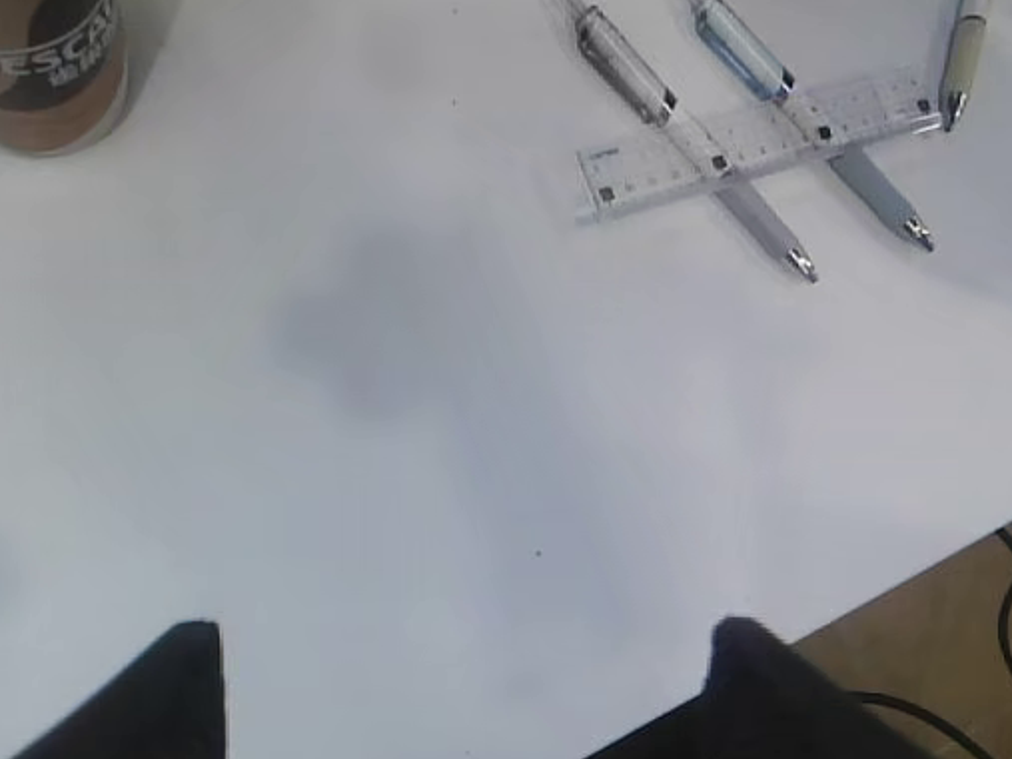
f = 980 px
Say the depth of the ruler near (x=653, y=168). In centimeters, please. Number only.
38.2
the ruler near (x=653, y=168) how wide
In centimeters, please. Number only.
2.9
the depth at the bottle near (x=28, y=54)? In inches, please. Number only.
10.8
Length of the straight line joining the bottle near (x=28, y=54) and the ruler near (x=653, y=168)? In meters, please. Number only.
0.223
